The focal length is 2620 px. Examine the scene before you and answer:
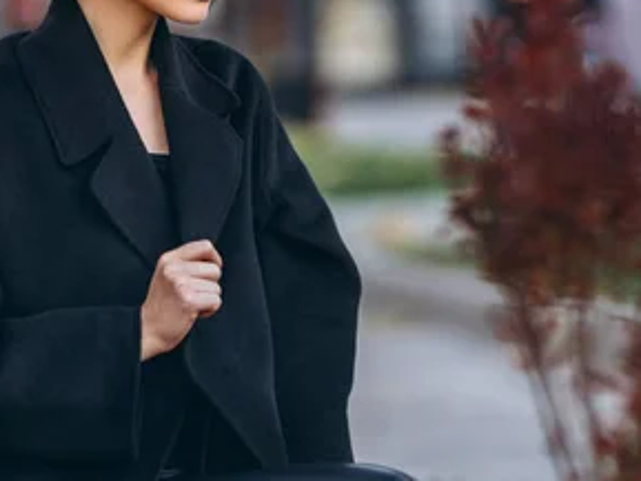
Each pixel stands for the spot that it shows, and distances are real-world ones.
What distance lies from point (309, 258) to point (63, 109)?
35cm

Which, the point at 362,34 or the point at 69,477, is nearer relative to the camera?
the point at 69,477

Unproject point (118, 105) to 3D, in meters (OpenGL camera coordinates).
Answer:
(-0.22, 0.15, -2.90)

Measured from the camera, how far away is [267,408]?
288 centimetres

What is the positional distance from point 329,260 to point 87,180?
1.07 feet

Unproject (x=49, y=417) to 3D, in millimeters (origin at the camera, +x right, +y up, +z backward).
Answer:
(-286, -187, -2771)

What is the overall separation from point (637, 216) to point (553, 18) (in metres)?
0.31

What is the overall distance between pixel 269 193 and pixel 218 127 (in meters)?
0.12

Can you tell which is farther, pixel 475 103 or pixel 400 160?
pixel 400 160

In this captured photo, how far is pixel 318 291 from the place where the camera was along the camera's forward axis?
300cm

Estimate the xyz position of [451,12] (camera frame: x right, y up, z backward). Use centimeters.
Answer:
(133, 232, -2659)

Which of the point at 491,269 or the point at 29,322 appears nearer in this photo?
the point at 29,322

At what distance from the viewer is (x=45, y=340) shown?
2.78m

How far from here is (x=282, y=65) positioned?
73.4ft

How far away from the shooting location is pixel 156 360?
2859mm

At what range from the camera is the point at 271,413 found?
289cm

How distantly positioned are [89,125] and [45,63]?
0.31 ft

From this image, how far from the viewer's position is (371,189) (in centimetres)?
1563

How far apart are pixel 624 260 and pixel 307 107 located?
703 inches

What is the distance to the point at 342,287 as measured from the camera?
3.02m

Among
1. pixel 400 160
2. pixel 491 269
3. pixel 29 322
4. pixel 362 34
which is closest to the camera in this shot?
pixel 29 322

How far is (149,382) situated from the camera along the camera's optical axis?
287 cm

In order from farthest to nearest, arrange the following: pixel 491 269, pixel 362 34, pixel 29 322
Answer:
1. pixel 362 34
2. pixel 491 269
3. pixel 29 322
